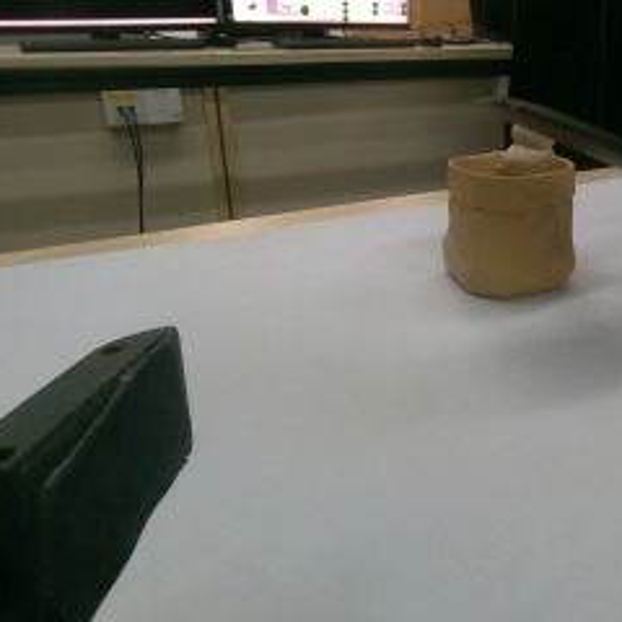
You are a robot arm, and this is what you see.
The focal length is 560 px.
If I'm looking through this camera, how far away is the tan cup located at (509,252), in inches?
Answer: 13.2
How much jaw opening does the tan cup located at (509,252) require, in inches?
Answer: 2.9
